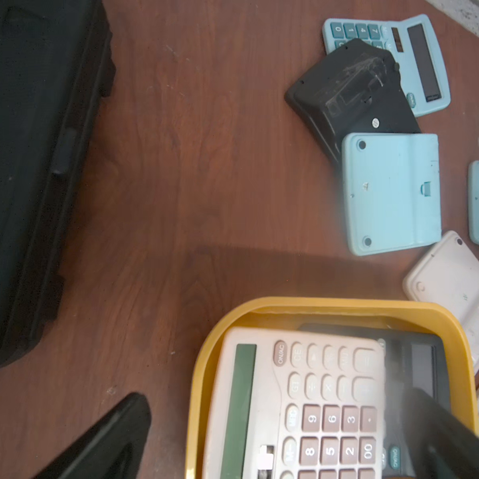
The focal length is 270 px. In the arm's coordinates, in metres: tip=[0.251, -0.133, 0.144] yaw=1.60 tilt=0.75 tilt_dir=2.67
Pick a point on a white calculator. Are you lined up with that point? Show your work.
White calculator: pixel (297, 394)
Where the gripper would land, going straight down: (218, 350)
Offset right in the image ≈ 0.059 m
Offset up in the image ≈ -0.033 m
Image right, in the arm's axes = (cos(yaw), sin(yaw)) = (cos(1.60), sin(1.60)) = (-0.029, 1.000)
Image up, in the arm's axes = (-sin(yaw), cos(yaw)) = (-1.000, -0.029)
Move = offset right × image right + offset up × image up = 0.059 × (-0.029, 1.000) + (-0.033) × (-1.000, -0.029) = (0.031, 0.060) m
New position = tip + move = (0.251, -0.133) + (0.031, 0.060) = (0.282, -0.073) m
Length of the move = √(0.031² + 0.060²) = 0.068 m
Lined up (within 0.02 m)? 0.068 ≥ 0.02, so no
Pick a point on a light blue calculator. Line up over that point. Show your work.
Light blue calculator: pixel (391, 172)
Where the gripper would land, going straight down: (218, 350)
Offset right in the image ≈ 0.180 m
Offset up in the image ≈ 0.157 m
Image right, in the arm's axes = (cos(yaw), sin(yaw)) = (cos(1.60), sin(1.60)) = (-0.029, 1.000)
Image up, in the arm's axes = (-sin(yaw), cos(yaw)) = (-1.000, -0.029)
Move = offset right × image right + offset up × image up = 0.180 × (-0.029, 1.000) + 0.157 × (-1.000, -0.029) = (-0.162, 0.175) m
New position = tip + move = (0.251, -0.133) + (-0.162, 0.175) = (0.089, 0.042) m
Length of the move = √((-0.162)² + 0.175²) = 0.238 m
Already lined up (within 0.02 m)? 0.238 ≥ 0.02, so no
